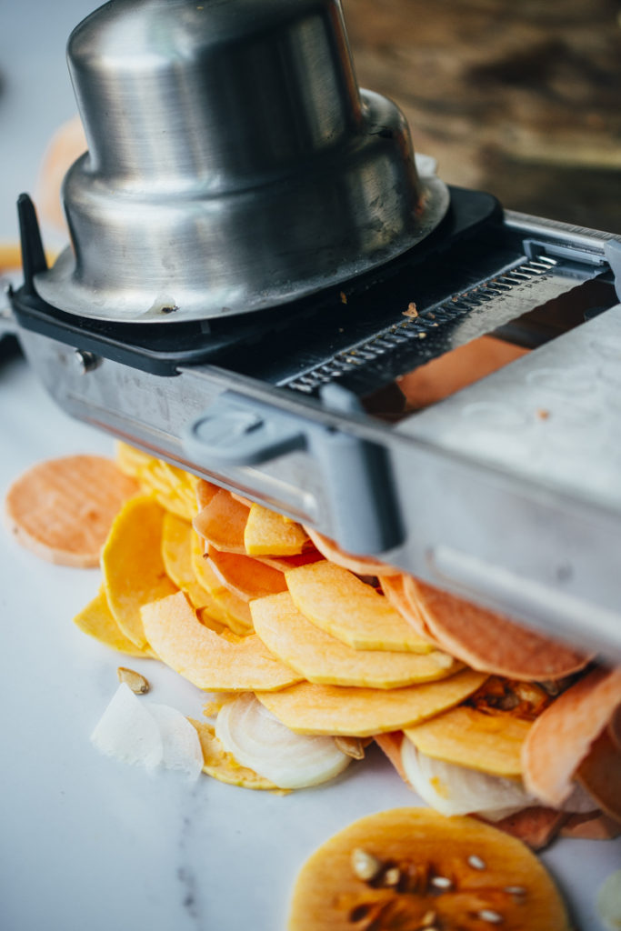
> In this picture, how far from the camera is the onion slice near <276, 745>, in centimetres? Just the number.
44.3
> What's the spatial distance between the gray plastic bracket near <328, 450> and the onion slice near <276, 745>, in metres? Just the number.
0.107
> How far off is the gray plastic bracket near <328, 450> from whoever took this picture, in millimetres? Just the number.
388
